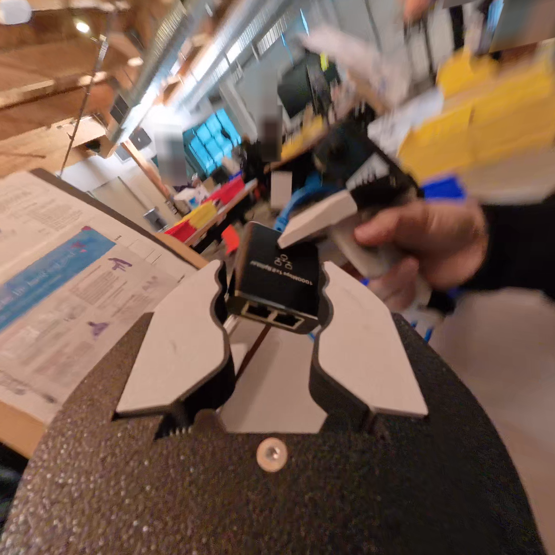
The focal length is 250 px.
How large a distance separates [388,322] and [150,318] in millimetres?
83

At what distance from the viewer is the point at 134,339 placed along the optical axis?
0.08 m

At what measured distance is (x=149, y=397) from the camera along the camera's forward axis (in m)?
0.06

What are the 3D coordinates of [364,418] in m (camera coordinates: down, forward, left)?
(0.036, 0.063, -0.022)

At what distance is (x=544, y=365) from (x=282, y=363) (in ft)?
1.06

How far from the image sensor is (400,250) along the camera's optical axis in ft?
0.65

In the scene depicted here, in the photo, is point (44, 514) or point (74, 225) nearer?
point (44, 514)

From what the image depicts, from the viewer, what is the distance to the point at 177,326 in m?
0.08

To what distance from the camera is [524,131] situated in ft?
1.71

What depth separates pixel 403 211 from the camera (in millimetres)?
173

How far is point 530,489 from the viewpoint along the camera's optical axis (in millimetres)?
191

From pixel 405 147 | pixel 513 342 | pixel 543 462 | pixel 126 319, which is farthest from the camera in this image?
pixel 405 147

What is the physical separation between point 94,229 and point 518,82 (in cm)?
96.9

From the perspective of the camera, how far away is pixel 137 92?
4.27 metres

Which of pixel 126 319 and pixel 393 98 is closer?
pixel 126 319

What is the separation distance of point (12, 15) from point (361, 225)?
158.34 inches

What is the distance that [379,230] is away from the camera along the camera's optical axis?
0.16m

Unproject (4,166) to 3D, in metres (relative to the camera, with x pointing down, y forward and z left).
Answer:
(-1.861, 4.178, 4.609)

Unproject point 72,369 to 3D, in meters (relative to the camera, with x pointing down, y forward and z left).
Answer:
(0.118, 0.307, 0.260)

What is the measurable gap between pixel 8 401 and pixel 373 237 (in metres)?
0.41

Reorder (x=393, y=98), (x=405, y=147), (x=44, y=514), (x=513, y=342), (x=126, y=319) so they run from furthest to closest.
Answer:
(x=393, y=98) → (x=405, y=147) → (x=126, y=319) → (x=513, y=342) → (x=44, y=514)

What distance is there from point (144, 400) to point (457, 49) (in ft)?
10.31

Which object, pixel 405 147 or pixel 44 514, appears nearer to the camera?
pixel 44 514
